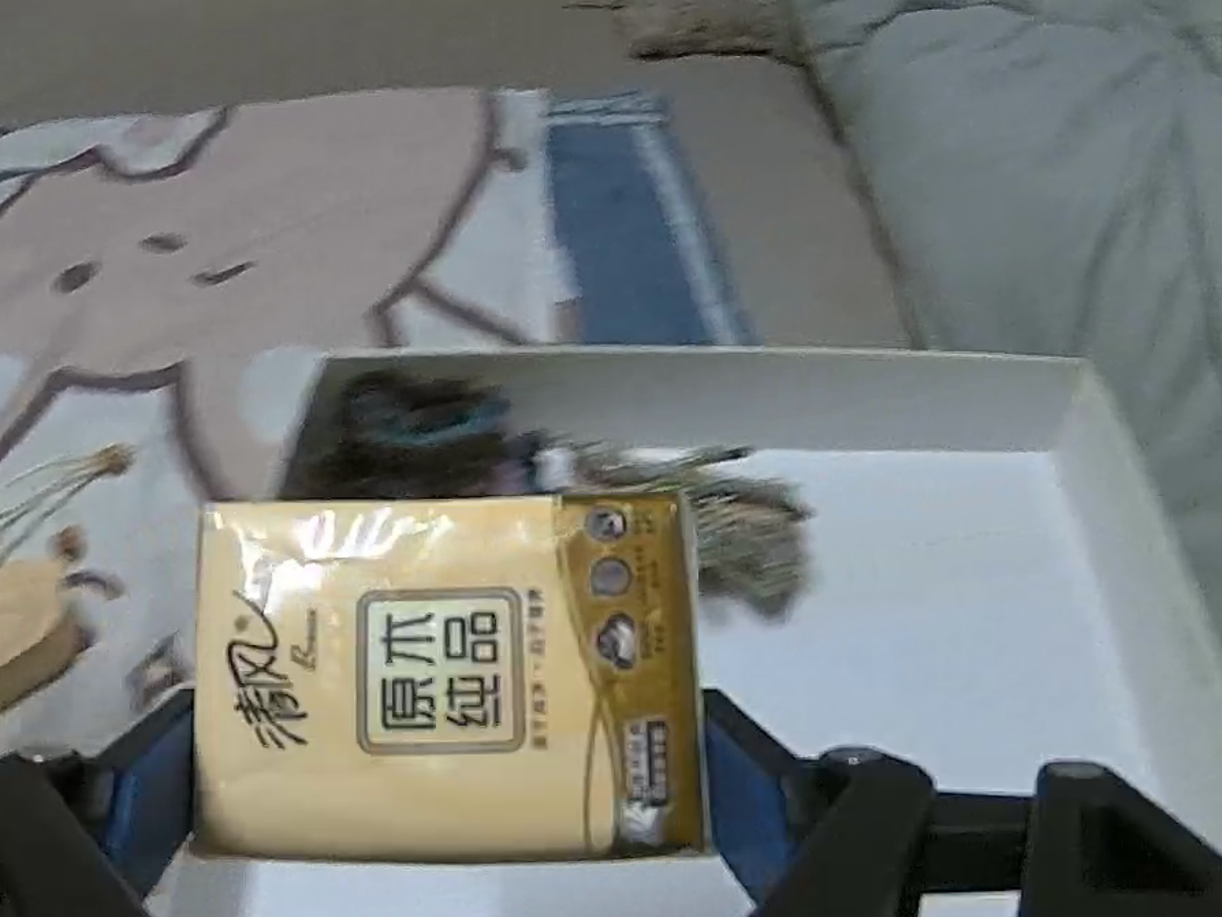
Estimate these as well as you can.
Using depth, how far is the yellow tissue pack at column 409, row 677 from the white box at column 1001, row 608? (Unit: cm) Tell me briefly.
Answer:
Close to 30.2 centimeters.
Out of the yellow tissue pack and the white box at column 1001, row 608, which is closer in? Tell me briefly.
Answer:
The yellow tissue pack is closer.
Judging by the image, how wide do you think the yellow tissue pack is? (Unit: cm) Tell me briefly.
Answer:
About 6.4 centimeters.
